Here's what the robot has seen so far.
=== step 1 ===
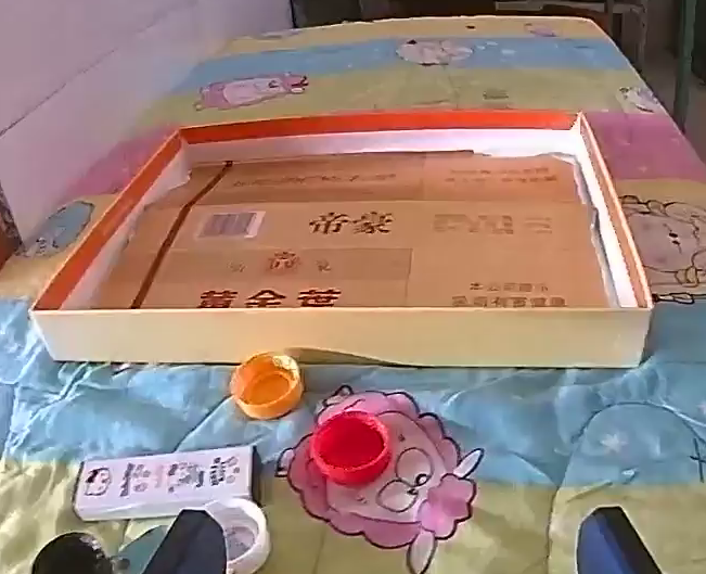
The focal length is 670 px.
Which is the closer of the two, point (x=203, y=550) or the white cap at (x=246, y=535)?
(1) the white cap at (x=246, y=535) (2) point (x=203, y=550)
(2) point (x=203, y=550)
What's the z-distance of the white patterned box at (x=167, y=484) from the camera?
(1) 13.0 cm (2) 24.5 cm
(2) 24.5 cm
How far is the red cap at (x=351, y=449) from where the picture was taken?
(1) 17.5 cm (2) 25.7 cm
(2) 25.7 cm
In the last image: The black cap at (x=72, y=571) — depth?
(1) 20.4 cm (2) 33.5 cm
(1) 20.4 cm
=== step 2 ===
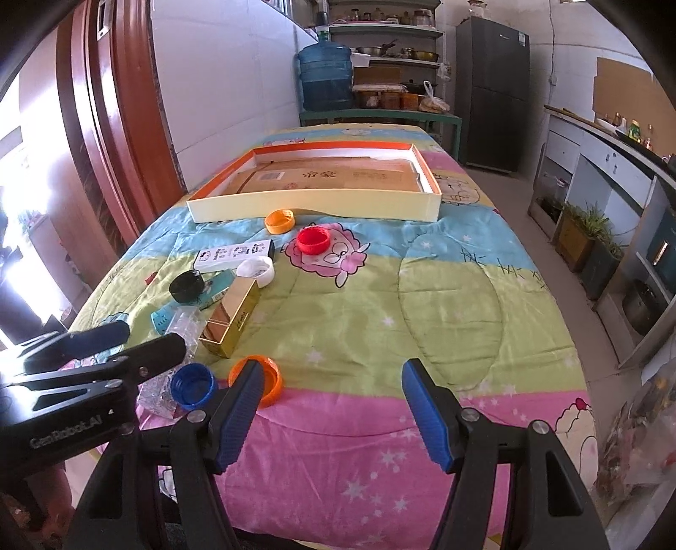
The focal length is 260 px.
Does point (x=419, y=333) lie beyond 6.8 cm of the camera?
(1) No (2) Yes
(2) Yes
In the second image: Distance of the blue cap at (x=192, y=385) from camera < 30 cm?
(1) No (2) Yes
(2) Yes
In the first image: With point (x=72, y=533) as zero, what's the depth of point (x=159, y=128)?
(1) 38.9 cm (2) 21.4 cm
(1) 38.9 cm
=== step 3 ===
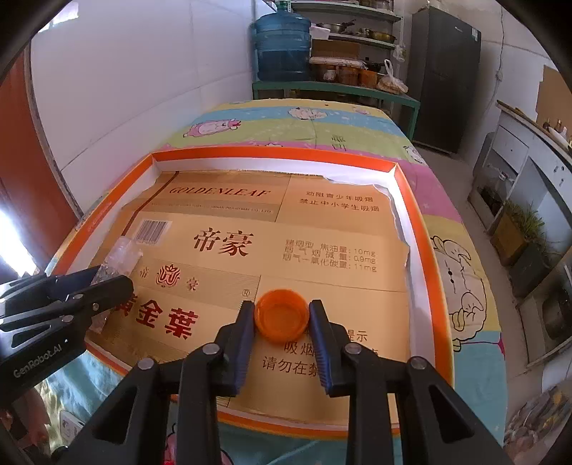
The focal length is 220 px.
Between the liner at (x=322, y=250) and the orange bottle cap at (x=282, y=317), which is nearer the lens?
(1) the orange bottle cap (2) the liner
(1) the orange bottle cap
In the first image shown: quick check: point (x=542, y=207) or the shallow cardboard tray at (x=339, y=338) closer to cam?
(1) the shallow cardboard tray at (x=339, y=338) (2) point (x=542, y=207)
(1) the shallow cardboard tray at (x=339, y=338)
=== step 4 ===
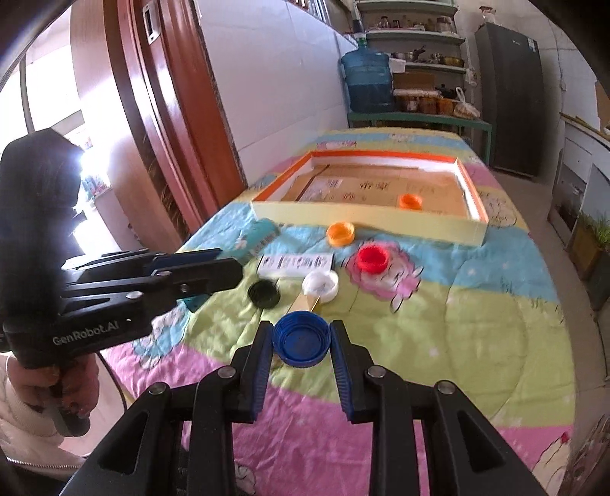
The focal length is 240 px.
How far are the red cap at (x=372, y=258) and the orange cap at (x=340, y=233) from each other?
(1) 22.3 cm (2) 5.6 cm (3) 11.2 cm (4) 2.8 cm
(2) 5.6 cm
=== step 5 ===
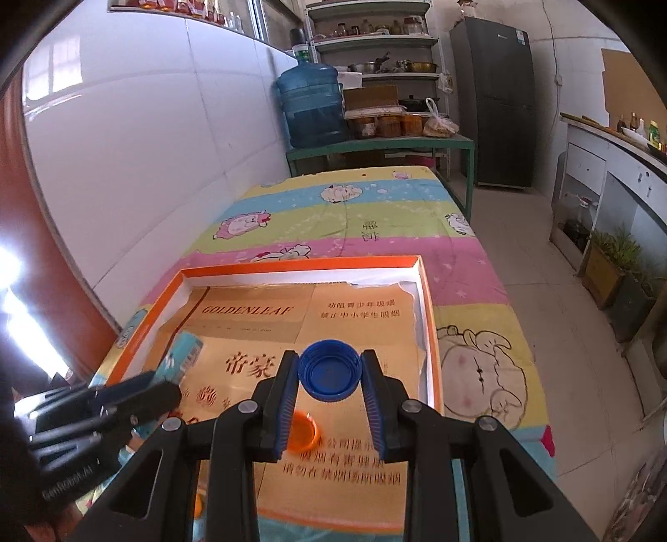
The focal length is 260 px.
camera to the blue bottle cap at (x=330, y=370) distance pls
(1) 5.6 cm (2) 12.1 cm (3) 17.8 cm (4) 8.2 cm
(2) 12.1 cm
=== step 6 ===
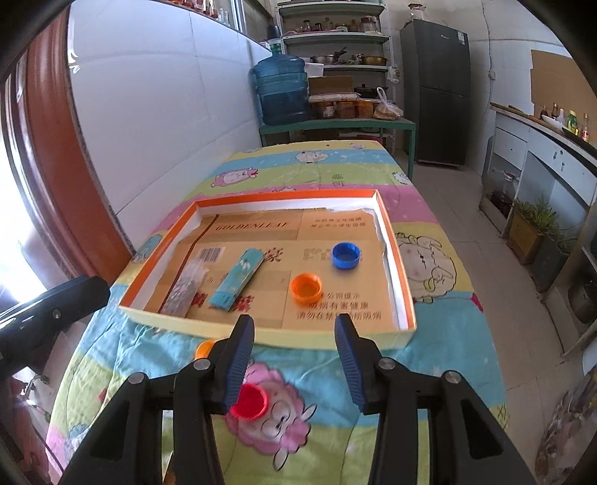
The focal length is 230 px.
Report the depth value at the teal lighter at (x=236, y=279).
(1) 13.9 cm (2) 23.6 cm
(2) 23.6 cm
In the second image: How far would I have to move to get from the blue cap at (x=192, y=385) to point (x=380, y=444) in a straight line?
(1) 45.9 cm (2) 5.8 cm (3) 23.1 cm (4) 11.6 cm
(4) 11.6 cm
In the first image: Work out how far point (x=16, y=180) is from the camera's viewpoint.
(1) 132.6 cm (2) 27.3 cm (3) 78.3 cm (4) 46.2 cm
(4) 46.2 cm
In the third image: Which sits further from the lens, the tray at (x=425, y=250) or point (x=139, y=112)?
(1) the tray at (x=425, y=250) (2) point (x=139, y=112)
(2) point (x=139, y=112)
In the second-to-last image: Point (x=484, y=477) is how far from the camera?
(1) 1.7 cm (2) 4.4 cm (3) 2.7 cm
(2) 4.4 cm
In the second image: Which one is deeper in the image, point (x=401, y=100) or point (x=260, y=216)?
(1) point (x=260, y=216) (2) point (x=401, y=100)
(2) point (x=401, y=100)
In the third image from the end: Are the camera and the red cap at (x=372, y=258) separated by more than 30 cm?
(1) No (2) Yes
(1) No
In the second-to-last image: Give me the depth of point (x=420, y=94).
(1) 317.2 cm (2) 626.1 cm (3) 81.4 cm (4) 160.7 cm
(4) 160.7 cm
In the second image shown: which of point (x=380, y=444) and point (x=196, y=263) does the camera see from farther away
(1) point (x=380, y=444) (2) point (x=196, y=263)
(2) point (x=196, y=263)
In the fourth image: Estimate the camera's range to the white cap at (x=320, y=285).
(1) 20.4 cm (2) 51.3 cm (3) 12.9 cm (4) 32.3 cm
(1) 20.4 cm
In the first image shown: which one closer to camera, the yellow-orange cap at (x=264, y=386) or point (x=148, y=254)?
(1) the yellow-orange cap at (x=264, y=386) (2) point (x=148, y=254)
(1) the yellow-orange cap at (x=264, y=386)
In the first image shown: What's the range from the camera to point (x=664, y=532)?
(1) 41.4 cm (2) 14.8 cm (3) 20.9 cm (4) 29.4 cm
(3) 20.9 cm
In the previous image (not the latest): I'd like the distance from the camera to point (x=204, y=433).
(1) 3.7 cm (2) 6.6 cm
(2) 6.6 cm
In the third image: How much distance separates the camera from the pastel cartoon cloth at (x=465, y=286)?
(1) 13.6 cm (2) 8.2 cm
(1) 13.6 cm
